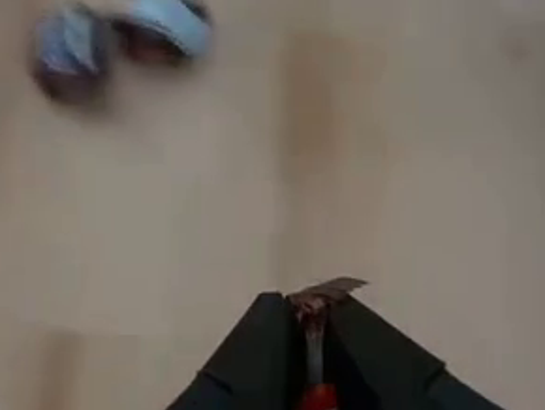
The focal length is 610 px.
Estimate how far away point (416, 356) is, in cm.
7.8
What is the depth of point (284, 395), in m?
0.073
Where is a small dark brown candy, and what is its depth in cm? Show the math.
Pixel: (70, 66)
Opposite edges: (71, 4), (71, 100)
Size in the image = 100 − 4 = 96 px
True size ≈ 3.8 cm
Depth = focal length × true size / size in the image = 610 × 3.8 / 96 = 24.1 cm
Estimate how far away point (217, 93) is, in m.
0.258
